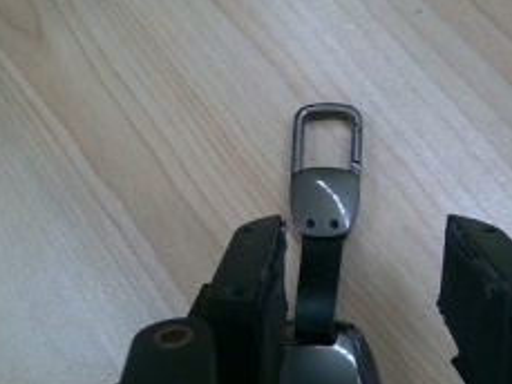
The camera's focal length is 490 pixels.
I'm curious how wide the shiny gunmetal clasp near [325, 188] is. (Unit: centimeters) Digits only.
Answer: 1.9
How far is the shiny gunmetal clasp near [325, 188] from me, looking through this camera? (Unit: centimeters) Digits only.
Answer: 14.1
